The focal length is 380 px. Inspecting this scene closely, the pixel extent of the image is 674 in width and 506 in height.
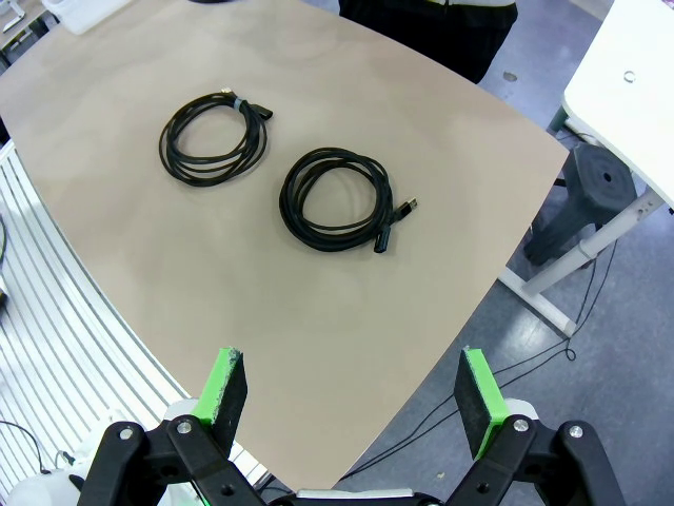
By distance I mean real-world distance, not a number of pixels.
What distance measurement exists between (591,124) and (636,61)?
36.9 centimetres

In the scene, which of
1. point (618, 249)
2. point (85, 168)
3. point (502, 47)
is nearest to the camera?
point (85, 168)

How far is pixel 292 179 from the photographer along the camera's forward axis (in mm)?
458

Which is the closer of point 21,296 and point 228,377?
point 228,377

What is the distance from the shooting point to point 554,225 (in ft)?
3.974

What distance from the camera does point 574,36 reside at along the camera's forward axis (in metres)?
1.931

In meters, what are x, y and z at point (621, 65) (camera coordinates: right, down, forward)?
(0.634, -0.440, 0.594)

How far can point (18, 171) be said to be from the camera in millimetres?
675

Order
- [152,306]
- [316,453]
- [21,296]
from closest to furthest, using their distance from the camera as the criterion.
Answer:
[316,453] → [152,306] → [21,296]

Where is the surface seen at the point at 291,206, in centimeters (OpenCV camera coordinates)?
(-5.7, -6.6, 44.4)

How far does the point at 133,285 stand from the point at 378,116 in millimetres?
400

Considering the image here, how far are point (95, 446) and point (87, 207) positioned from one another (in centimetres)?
38.0

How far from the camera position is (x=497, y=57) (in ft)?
5.888

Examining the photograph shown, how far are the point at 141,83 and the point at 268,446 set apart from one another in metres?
0.606

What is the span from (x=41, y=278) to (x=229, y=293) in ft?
1.595

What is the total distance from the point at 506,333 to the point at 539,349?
0.154 meters

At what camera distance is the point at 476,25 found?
59.3 cm

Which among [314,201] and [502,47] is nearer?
[314,201]

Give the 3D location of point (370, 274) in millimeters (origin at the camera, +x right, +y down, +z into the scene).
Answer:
(35, 14, 428)

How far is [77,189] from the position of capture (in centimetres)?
47.8

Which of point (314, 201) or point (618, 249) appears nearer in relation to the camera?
point (314, 201)

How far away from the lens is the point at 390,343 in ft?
1.315

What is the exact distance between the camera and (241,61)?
0.557m
